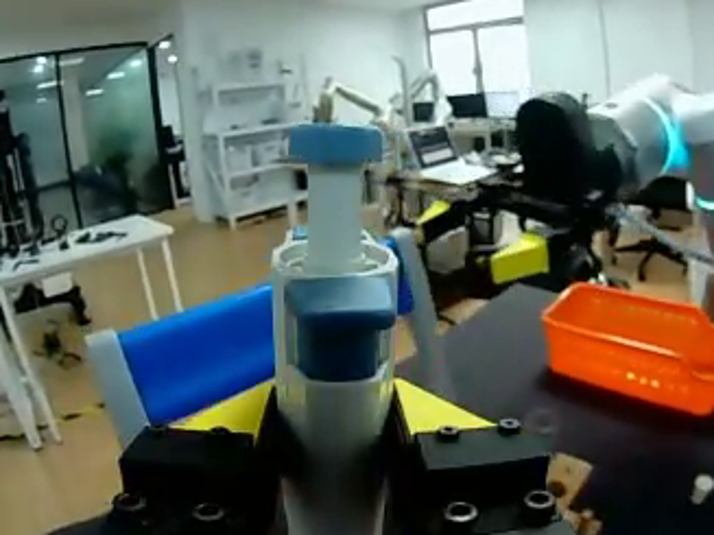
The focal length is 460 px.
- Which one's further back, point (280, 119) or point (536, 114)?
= point (280, 119)
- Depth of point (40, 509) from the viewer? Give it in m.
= 1.20
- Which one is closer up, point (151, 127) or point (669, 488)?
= point (669, 488)
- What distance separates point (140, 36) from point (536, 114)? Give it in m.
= 6.11
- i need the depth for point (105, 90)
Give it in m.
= 4.84
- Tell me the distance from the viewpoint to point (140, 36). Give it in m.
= 4.94
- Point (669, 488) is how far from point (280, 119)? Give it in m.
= 5.07
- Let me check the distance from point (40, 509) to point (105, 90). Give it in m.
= 5.16
